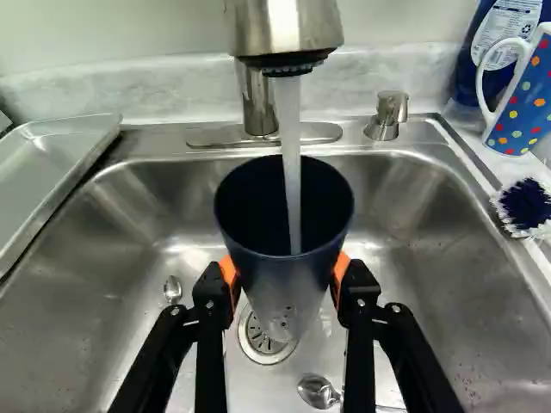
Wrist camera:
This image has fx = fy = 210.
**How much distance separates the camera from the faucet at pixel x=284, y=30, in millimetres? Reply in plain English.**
Measured from the camera, the faucet at pixel x=284, y=30 is 76mm away.

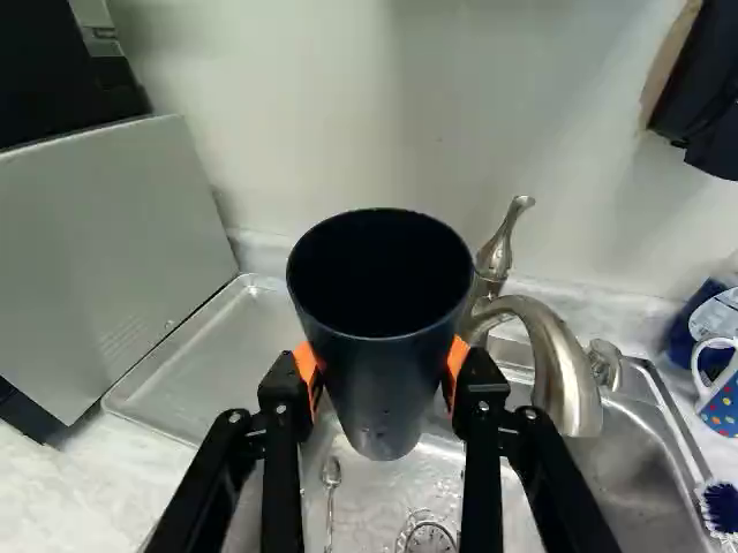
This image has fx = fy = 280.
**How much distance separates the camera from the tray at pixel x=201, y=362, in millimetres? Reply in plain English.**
Measured from the camera, the tray at pixel x=201, y=362 is 446mm away.

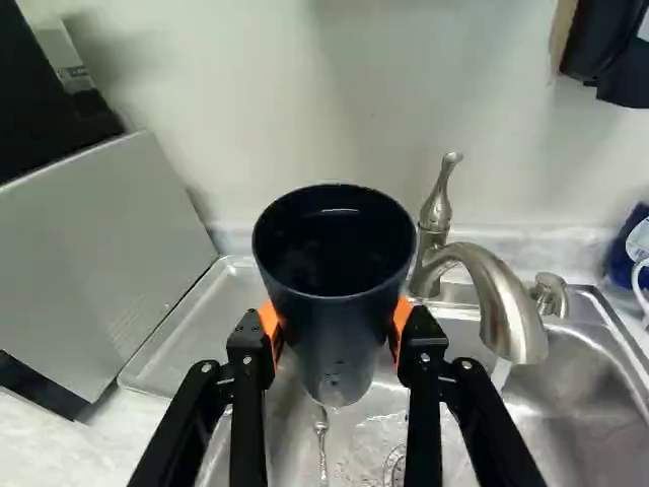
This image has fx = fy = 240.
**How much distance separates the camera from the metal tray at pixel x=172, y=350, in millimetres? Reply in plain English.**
Measured from the camera, the metal tray at pixel x=172, y=350 is 437mm away.

